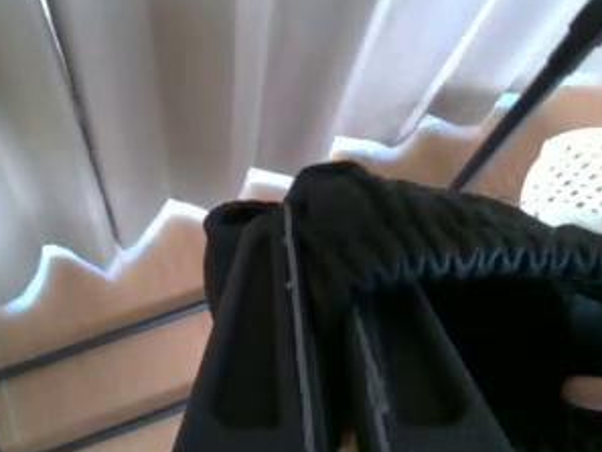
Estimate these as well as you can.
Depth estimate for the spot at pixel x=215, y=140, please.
1.13 m.
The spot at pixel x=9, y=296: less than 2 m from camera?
Yes.
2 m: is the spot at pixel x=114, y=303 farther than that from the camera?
No.
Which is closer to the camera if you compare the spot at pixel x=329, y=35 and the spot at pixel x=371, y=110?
The spot at pixel x=329, y=35.
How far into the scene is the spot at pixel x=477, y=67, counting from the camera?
1.31 m.
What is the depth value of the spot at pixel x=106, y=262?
1.28 m.
